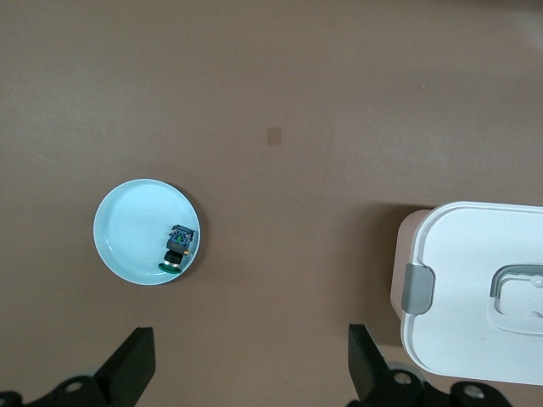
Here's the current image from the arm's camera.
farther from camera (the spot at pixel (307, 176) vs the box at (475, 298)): The spot at pixel (307, 176)
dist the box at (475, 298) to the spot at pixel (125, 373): 45.3 centimetres
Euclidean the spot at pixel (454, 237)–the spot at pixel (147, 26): 58.1 centimetres
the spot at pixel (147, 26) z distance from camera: 55.3 centimetres
